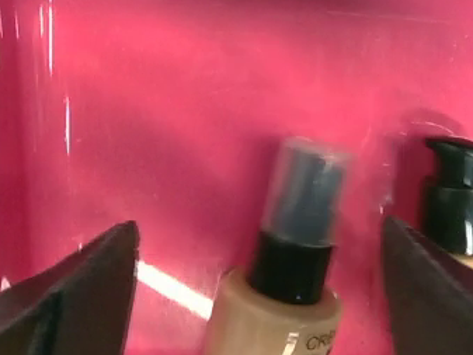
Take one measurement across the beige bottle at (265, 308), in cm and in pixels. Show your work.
Physical size ~ 3.4 cm
Edge pixels: (217, 295), (336, 328)
Size in pixels = sqrt((336 - 217)**2 + (328 - 295)**2) = 123 px
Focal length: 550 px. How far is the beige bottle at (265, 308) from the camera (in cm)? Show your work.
Depth = focal length * physical size / size in pixels = 550 * 3.4 / 123 = 15.2 cm
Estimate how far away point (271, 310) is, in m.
0.149
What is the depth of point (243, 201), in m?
0.171
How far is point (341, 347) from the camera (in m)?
0.183
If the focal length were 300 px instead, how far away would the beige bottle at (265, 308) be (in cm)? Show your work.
Depth = focal length * physical size / size in pixels = 300 * 3.4 / 123 = 8.3 cm
